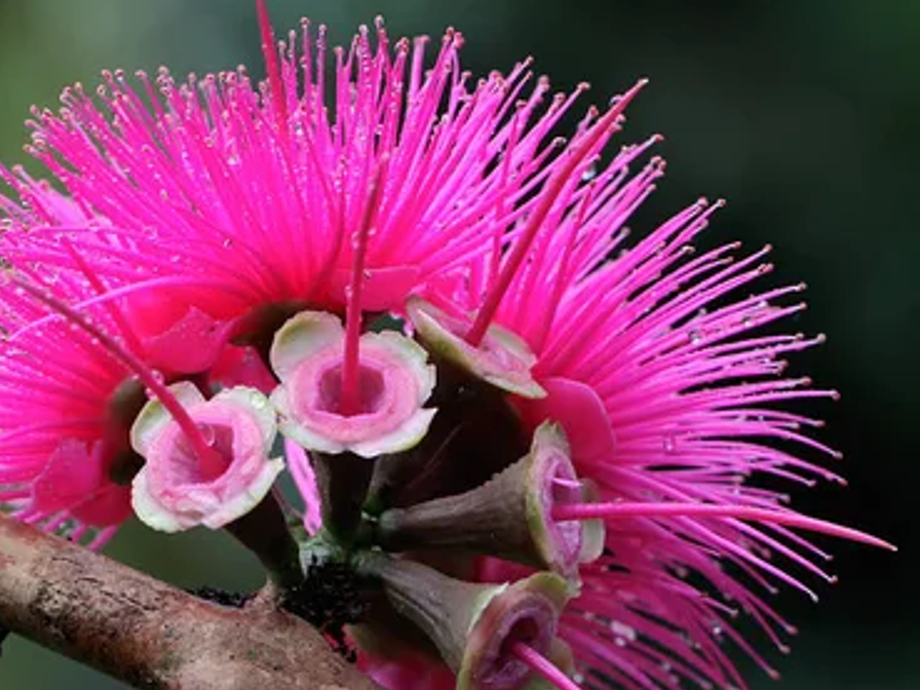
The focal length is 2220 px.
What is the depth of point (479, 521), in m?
0.225
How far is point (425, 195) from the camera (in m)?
0.228
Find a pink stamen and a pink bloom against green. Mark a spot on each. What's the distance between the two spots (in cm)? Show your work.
Pink stamen: pixel (716, 514), depth ≈ 21.6 cm
Pink bloom against green: pixel (385, 379), depth ≈ 21.8 cm
Difference across the image ≈ 3.5 cm
Depth difference = 21.8 - 21.6 = 0.2 cm
Distance = √(difference across the image² + depth difference²) = √(3.5² + 0.2²) = 3.5 cm
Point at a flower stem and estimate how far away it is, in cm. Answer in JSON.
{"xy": [270, 541], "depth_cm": 22.2}
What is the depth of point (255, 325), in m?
0.230
